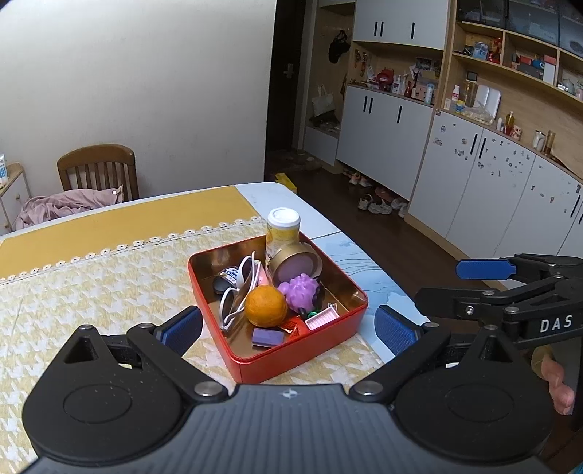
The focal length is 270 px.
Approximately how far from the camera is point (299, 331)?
32.1 cm

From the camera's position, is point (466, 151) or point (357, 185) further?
point (357, 185)

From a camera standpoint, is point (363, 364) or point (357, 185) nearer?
point (363, 364)

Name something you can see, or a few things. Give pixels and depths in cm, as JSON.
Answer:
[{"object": "tabletop", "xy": [109, 292], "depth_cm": 36.7}]

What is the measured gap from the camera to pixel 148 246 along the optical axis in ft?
1.54

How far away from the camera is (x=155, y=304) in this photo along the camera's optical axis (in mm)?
364

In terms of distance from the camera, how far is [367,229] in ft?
6.60

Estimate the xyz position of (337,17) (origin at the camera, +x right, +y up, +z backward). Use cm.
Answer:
(56.2, 260.5, -231.7)

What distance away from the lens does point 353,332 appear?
0.35 m

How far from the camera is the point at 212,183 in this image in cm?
139.7

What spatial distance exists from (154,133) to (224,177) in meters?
0.46

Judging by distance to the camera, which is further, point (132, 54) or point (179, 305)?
point (132, 54)

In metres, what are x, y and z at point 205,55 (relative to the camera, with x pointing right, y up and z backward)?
(-0.384, 0.863, -0.994)

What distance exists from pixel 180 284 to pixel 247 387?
1.247 feet

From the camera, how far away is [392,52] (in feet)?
6.45

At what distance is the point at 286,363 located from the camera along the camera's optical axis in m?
0.29

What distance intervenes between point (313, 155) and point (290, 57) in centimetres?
122.3

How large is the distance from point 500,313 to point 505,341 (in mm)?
48
